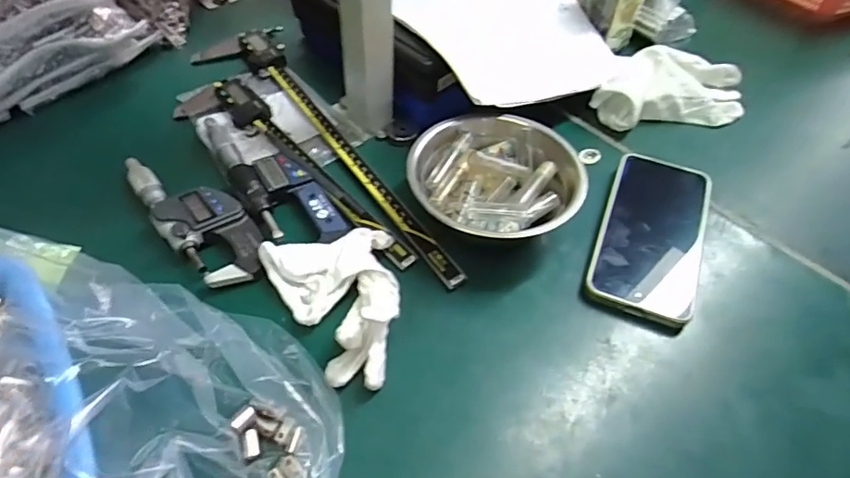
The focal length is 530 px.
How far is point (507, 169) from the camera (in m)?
0.376
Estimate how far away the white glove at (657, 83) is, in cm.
50.4
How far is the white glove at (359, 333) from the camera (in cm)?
34.4
